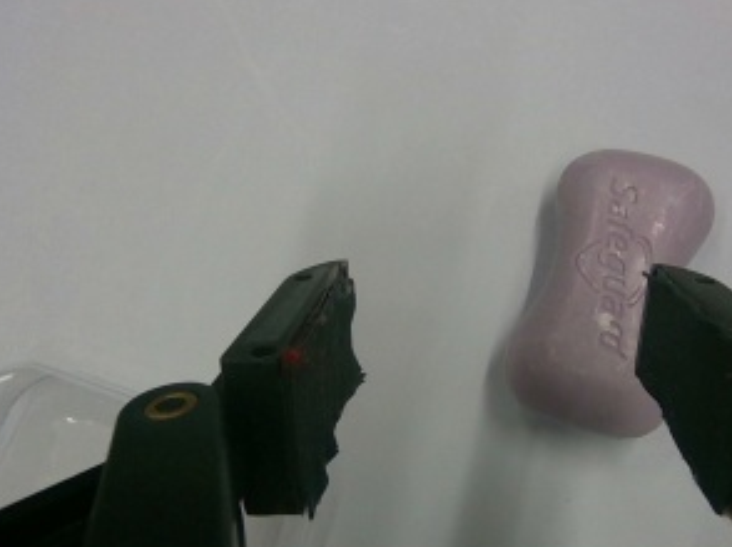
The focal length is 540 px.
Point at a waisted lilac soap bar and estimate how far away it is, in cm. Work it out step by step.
Pixel: (611, 307)
Opposite edges: (573, 427), (642, 155)
Span in pixels = sqrt((642 - 573)**2 + (427 - 155)**2) = 281 px
True span ~ 8.9 cm
Distance = focal length * true span / span in pixels = 540 * 8.9 / 281 = 17.1 cm
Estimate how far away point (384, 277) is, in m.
0.205
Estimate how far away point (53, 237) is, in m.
0.233
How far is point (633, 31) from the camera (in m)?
0.224
